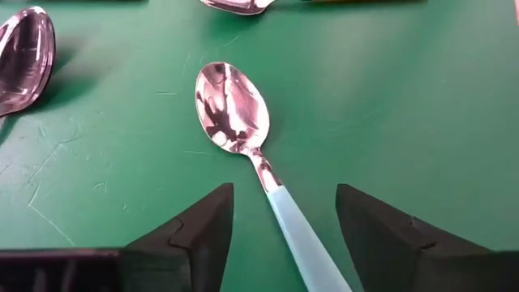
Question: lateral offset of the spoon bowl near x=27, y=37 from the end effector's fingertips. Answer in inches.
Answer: 6.1 in left

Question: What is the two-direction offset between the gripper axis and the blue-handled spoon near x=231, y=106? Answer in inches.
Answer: 1.1 in left; 1.1 in up

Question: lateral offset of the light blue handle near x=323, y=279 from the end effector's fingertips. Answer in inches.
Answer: 0.7 in right

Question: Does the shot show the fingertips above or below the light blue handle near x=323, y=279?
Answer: above

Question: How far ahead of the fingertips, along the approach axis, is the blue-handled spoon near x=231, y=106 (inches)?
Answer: 1.8 in

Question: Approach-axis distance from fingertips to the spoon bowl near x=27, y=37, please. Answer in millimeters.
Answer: 78 mm

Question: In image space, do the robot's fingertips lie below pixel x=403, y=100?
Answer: yes

